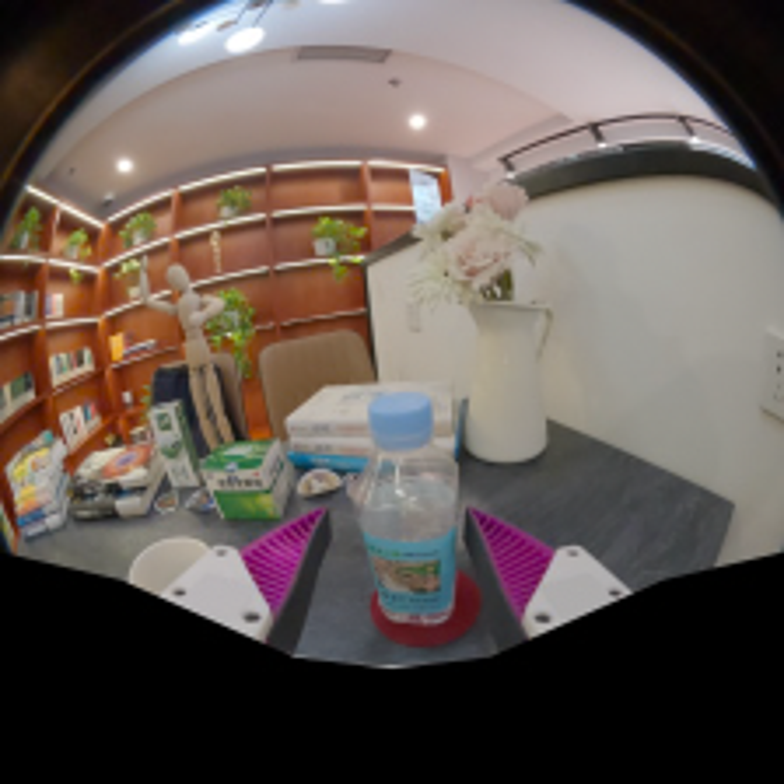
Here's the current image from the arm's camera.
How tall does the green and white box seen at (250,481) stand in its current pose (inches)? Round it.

It's 3 inches tall.

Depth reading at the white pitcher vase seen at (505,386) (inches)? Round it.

Maybe 14 inches.

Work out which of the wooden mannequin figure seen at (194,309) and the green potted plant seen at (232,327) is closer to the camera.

The wooden mannequin figure.

